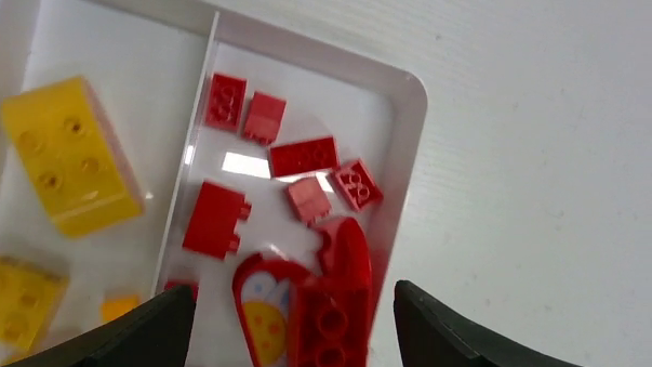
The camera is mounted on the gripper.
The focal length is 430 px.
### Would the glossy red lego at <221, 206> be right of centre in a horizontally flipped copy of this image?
yes

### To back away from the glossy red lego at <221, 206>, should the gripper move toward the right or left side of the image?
right

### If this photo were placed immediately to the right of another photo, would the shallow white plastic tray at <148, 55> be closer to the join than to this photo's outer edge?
yes

